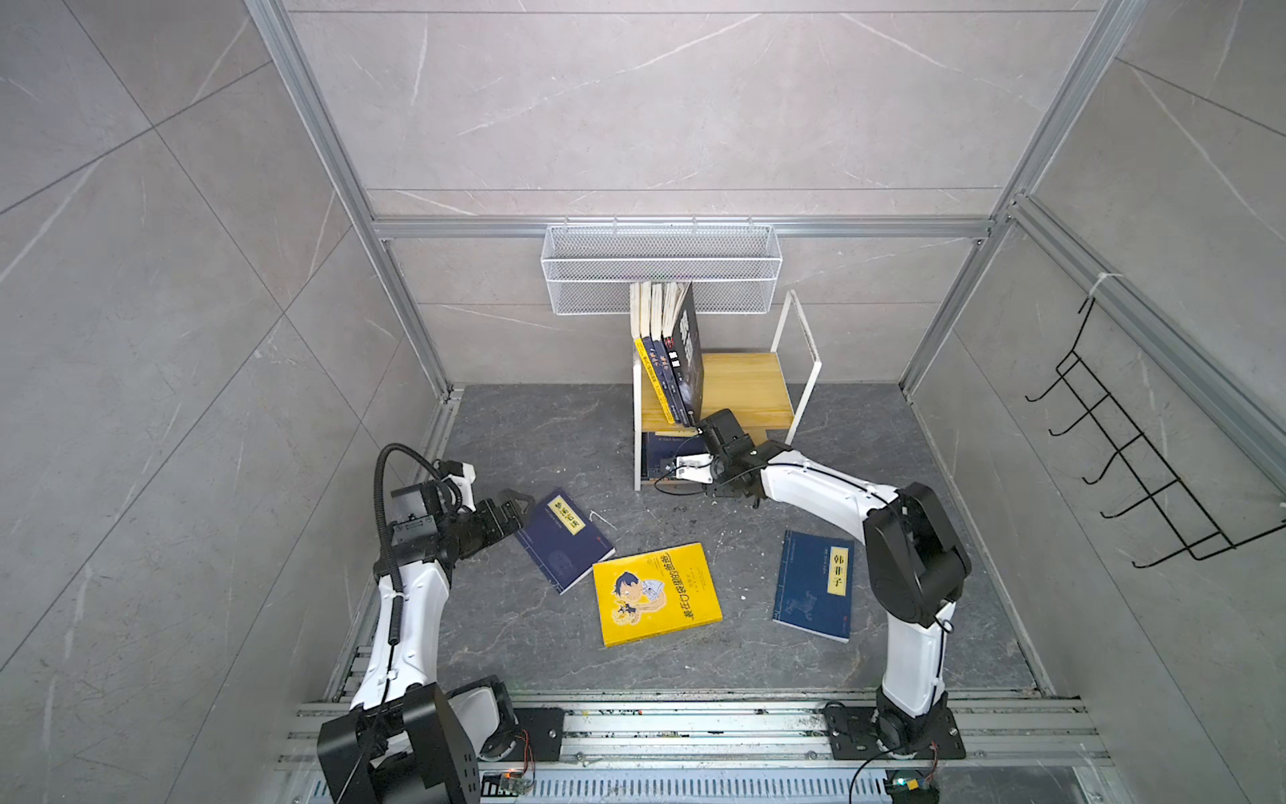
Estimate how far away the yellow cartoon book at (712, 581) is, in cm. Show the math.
Physical size ~ 14.4 cm
Edges: (700, 543), (724, 619)
Apparent size = sqrt((724 - 700)**2 + (619 - 543)**2) = 80 px
Focal length ~ 490 px
Depth = focal length * physical size / apparent size = 490 * 14.4 / 80 = 88.2 cm
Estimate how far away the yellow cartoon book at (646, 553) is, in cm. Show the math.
Physical size ~ 20.8 cm
Edges: (593, 563), (700, 543)
Apparent size = sqrt((700 - 593)**2 + (563 - 543)**2) = 109 px
Depth = focal length * physical size / apparent size = 490 * 20.8 / 109 = 93.5 cm
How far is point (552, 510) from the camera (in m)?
1.00
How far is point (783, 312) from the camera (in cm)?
93.8
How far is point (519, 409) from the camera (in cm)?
118.8
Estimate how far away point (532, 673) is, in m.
0.81
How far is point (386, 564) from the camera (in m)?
0.57
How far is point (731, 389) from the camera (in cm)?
94.3
